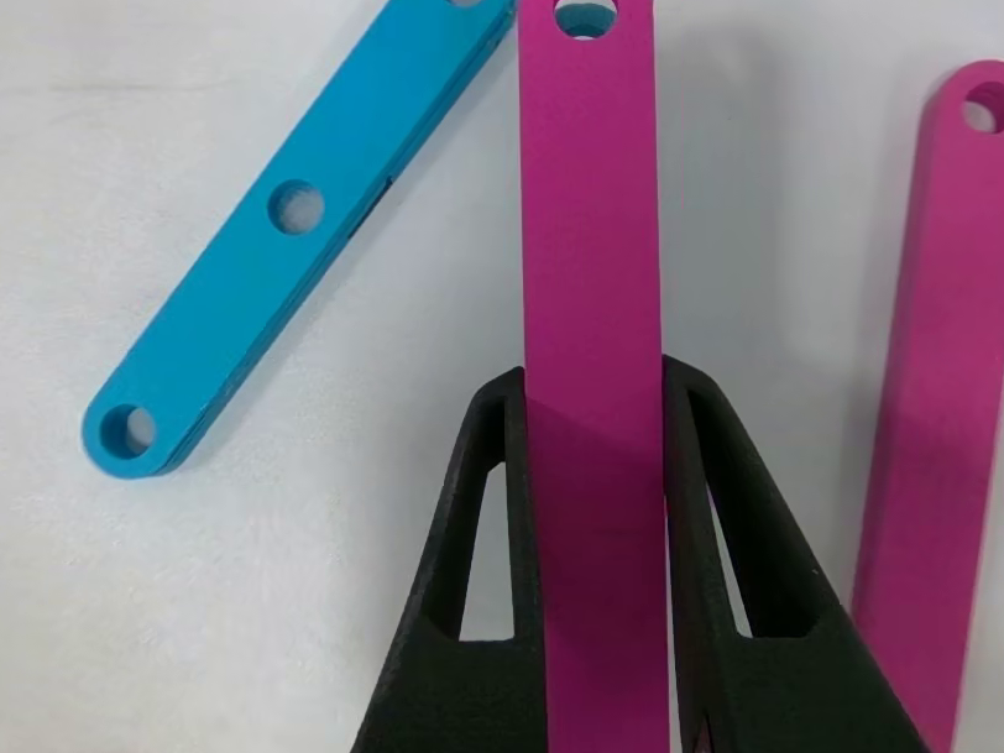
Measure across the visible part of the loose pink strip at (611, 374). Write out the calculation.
True span ≈ 2.0 cm
Opposite edges: (524, 377), (661, 373)
Apparent span = √((661 - 524)² + (377 - 373)²) = 137 px
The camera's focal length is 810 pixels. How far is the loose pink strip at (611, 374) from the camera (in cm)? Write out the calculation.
Depth = focal length × true span / apparent span = 810 × 2.0 / 137 = 11.8 cm
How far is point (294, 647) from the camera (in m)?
0.149
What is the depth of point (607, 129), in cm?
11.8
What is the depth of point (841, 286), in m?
0.146
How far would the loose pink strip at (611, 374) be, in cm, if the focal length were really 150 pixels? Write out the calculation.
Depth = focal length × true span / apparent span = 150 × 2.0 / 137 = 2.2 cm
